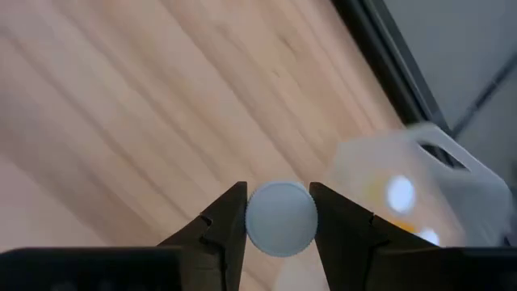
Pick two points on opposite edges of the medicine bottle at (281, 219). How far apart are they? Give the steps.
Real size ≈ 2.6 cm
Edge pixels: (281, 182), (281, 256)
Apparent size = 256 - 182 = 74 px
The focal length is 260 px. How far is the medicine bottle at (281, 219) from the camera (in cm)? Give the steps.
Distance = focal length × real size / apparent size = 260 × 2.6 / 74 = 9.1 cm
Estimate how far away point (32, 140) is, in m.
0.169
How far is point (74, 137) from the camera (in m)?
0.177
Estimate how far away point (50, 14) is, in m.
0.170
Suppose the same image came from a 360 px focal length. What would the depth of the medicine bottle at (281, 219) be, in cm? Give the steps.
Distance = focal length × real size / apparent size = 360 × 2.6 / 74 = 12.6 cm
